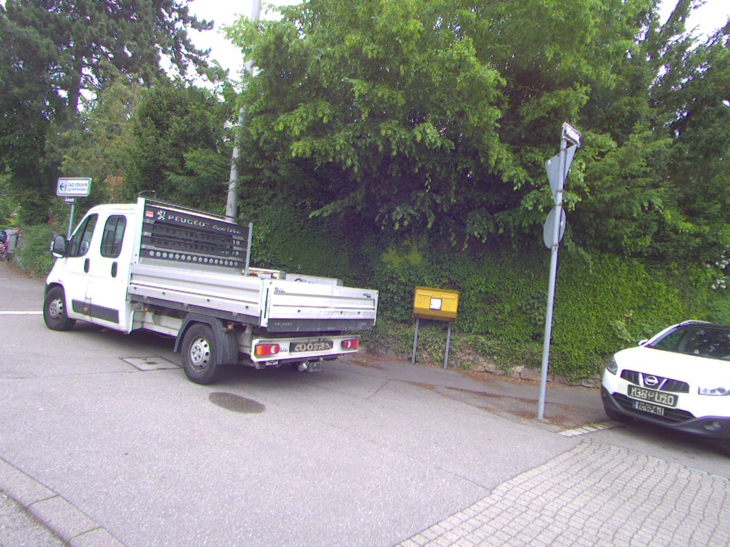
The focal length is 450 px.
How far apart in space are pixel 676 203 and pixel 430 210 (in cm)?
481

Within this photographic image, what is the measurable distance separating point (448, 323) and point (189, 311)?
16.5ft

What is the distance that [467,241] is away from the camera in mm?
8945

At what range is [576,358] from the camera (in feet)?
28.3

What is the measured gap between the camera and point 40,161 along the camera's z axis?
1701cm

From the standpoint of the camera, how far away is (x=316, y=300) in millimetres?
5458

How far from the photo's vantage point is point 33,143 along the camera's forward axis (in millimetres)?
18188

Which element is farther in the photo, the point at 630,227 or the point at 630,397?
the point at 630,227

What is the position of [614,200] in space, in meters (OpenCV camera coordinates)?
(4.41, -1.23, 7.72)

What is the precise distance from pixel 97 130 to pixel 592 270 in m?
14.5

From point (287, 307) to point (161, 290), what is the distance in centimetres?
205

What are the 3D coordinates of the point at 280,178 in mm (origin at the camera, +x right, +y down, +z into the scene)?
(-1705, -1879, 9409)

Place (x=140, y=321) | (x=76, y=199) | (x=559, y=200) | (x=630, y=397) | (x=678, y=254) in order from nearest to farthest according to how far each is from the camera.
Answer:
(x=630, y=397) → (x=559, y=200) → (x=140, y=321) → (x=678, y=254) → (x=76, y=199)

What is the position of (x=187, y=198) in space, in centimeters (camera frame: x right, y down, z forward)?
(-423, -173, 1113)

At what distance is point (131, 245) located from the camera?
6.67m

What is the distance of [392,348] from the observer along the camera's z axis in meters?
9.20

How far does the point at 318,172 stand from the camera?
28.8ft

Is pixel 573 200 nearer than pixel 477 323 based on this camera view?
Yes

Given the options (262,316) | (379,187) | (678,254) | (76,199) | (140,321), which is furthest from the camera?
(76,199)

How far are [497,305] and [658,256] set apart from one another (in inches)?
144

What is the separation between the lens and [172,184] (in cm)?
1118

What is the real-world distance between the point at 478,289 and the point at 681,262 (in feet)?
14.3
